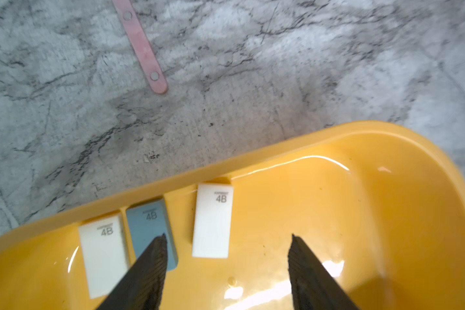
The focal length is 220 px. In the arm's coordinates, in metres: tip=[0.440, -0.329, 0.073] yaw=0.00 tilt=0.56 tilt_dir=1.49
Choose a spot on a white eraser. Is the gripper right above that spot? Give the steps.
White eraser: at (213, 220)
Spot straight below the gripper: (219, 212)
Offset right in the picture ≈ -0.004 m
Offset up in the picture ≈ -0.005 m
Picture right, in the arm's axes = (cos(yaw), sin(yaw)) = (cos(0.00), sin(0.00)) = (1.000, 0.000)
Picture up, in the arm's axes = (-sin(yaw), cos(yaw)) = (0.000, 1.000)
Move = offset right · picture right + offset up · picture up = -0.004 · (1.000, 0.000) + (-0.005) · (0.000, 1.000) = (-0.004, -0.005) m
Goal = tip + move = (0.440, -0.329) + (-0.004, -0.005) = (0.436, -0.334) m
Length of the move = √((-0.004)² + (-0.005)²) = 0.006 m
Lined up (within 0.02 m)? 0.006 < 0.02, so yes
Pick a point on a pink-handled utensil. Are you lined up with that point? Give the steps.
Pink-handled utensil: at (125, 12)
Spot straight below the gripper: (219, 212)
Offset right in the picture ≈ -0.065 m
Offset up in the picture ≈ 0.129 m
Picture right, in the arm's axes = (cos(yaw), sin(yaw)) = (cos(0.00), sin(0.00)) = (1.000, 0.000)
Picture up, in the arm's axes = (-sin(yaw), cos(yaw)) = (0.000, 1.000)
Move = offset right · picture right + offset up · picture up = -0.065 · (1.000, 0.000) + 0.129 · (0.000, 1.000) = (-0.065, 0.129) m
Goal = tip + move = (0.440, -0.329) + (-0.065, 0.129) = (0.375, -0.200) m
Length of the move = √((-0.065)² + 0.129²) = 0.144 m
Lined up (within 0.02 m)? 0.144 ≥ 0.02, so no
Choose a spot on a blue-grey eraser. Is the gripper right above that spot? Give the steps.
Blue-grey eraser: at (149, 225)
Spot straight below the gripper: (219, 212)
Offset right in the picture ≈ -0.046 m
Offset up in the picture ≈ -0.007 m
Picture right, in the arm's axes = (cos(yaw), sin(yaw)) = (cos(0.00), sin(0.00)) = (1.000, 0.000)
Picture up, in the arm's axes = (-sin(yaw), cos(yaw)) = (0.000, 1.000)
Move = offset right · picture right + offset up · picture up = -0.046 · (1.000, 0.000) + (-0.007) · (0.000, 1.000) = (-0.046, -0.007) m
Goal = tip + move = (0.440, -0.329) + (-0.046, -0.007) = (0.394, -0.336) m
Length of the move = √((-0.046)² + (-0.007)²) = 0.047 m
Lined up (within 0.02 m)? 0.047 ≥ 0.02, so no
